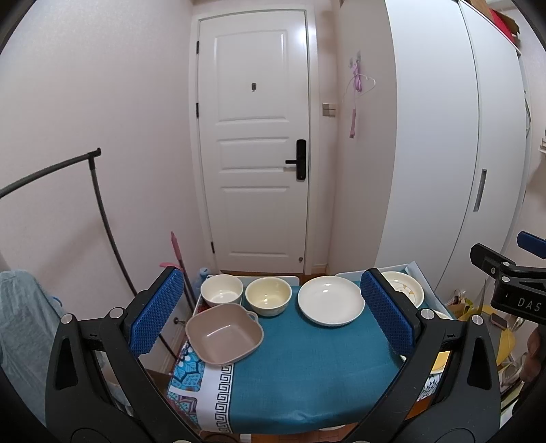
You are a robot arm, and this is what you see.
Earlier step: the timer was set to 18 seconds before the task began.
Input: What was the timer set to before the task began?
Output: 18 seconds
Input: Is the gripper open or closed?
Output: The gripper is open, with its jaws spread apart.
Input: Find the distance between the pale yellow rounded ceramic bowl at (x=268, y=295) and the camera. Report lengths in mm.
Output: 567 mm
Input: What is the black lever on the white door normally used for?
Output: Opening the door
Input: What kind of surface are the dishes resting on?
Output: They are on a table covered with a teal cloth that has a patterned border.
